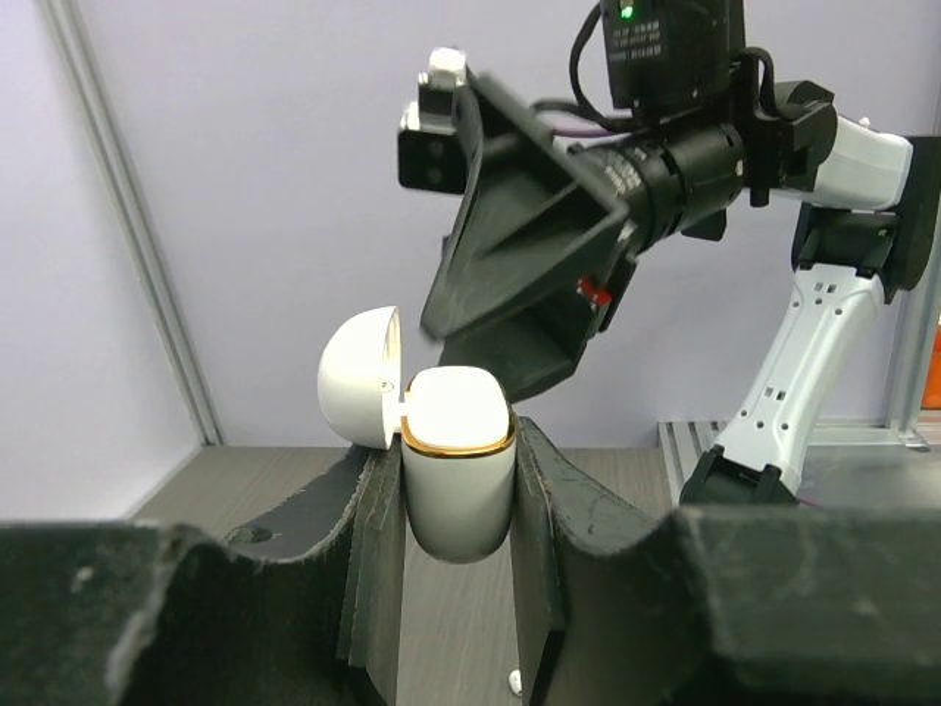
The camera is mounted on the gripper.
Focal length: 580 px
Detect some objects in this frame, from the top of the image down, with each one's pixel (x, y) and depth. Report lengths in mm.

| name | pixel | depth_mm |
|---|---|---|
| small white object | [359, 381] | 106 |
| small white object | [458, 425] | 114 |

